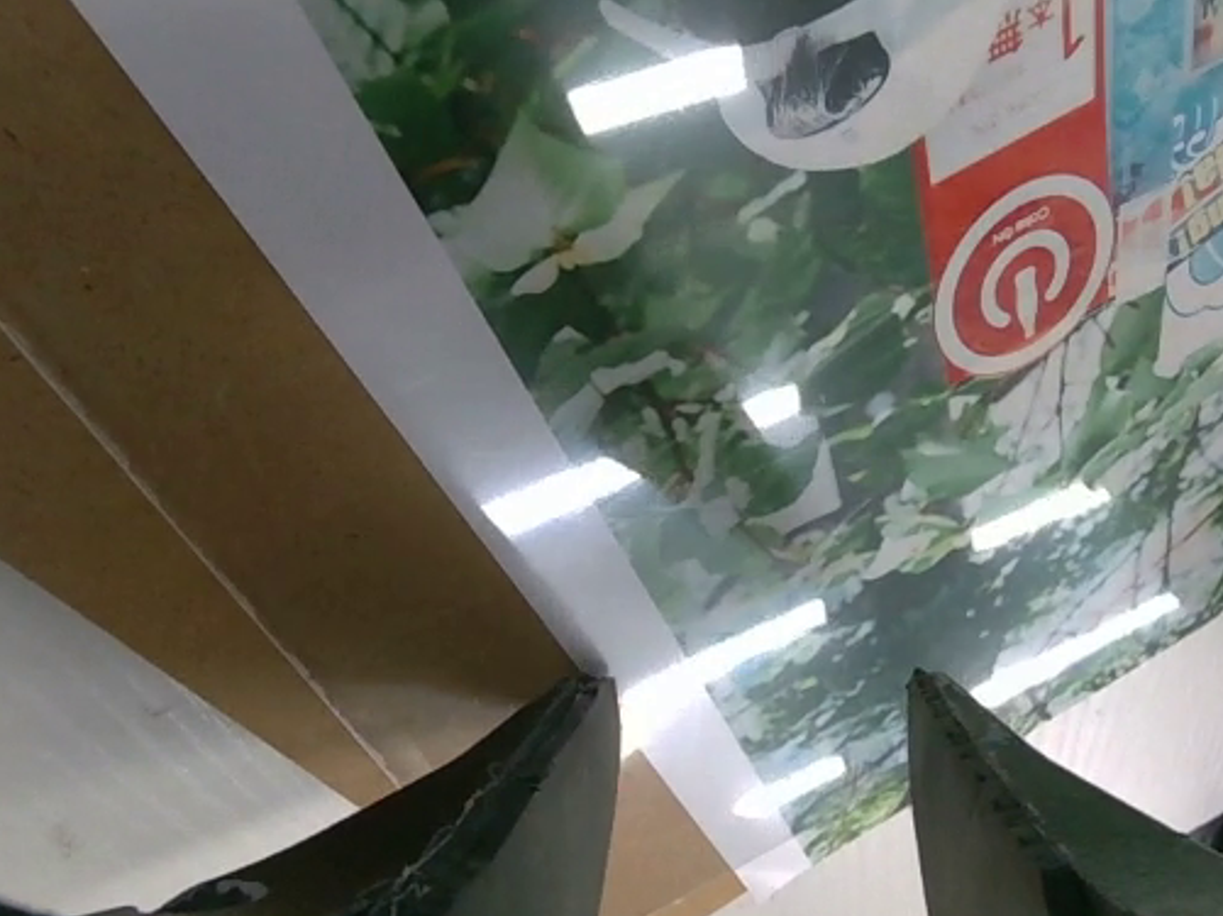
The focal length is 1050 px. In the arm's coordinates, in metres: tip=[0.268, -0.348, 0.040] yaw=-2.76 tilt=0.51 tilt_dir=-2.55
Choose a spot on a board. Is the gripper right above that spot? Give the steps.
Board: pixel (37, 387)
Spot straight below the gripper: (700, 654)
Error right in the image ≈ -0.063 m
Error up in the image ≈ 0.067 m
Image right, in the arm's axes = (cos(yaw), sin(yaw)) = (cos(-2.76), sin(-2.76)) = (-0.928, -0.372)
Image up, in the arm's axes = (-sin(yaw), cos(yaw)) = (0.372, -0.928)
Move = error right · image right + error up · image up = -0.063 · (-0.928, -0.372) + 0.067 · (0.372, -0.928) = (0.083, -0.039) m
Target = tip + move = (0.268, -0.348) + (0.083, -0.039) = (0.351, -0.387) m
Length of the move = √(0.083² + (-0.039)²) = 0.092 m
Lined up (within 0.02 m)? 0.092 ≥ 0.02, so no
